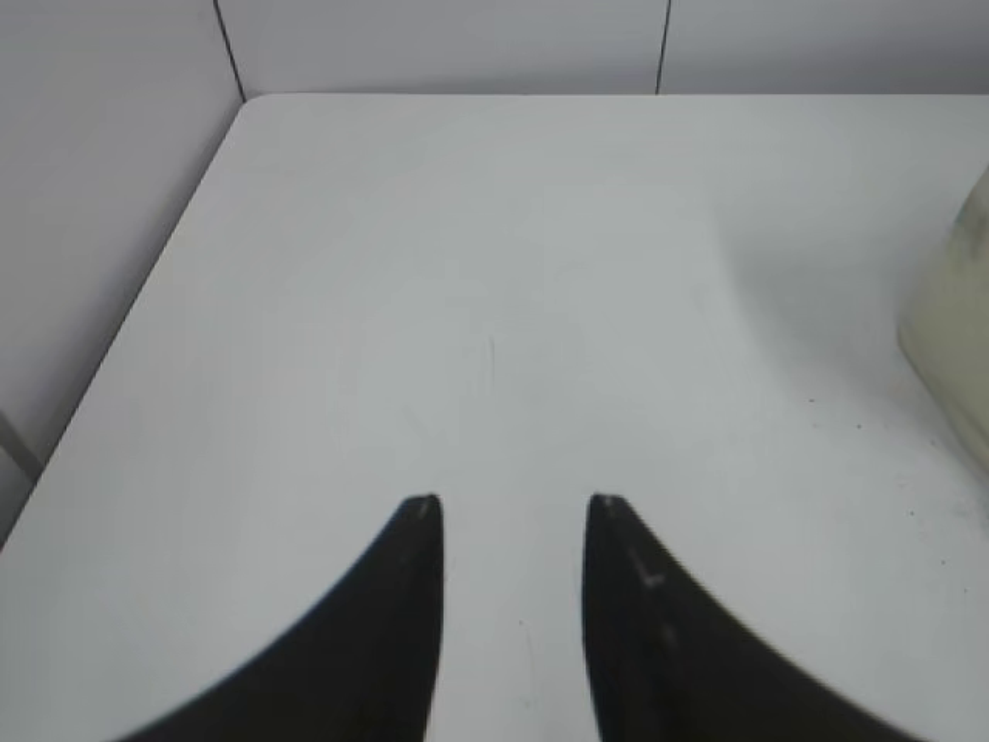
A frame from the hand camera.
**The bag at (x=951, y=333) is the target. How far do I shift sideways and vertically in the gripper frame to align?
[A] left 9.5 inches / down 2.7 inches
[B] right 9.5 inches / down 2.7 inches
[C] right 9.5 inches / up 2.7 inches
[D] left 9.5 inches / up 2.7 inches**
[B]

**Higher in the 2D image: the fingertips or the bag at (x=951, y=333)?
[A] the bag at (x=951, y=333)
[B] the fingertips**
[A]

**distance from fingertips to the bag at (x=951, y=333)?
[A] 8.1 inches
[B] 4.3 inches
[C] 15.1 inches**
[C]

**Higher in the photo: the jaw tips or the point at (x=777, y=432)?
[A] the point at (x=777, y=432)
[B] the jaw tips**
[A]

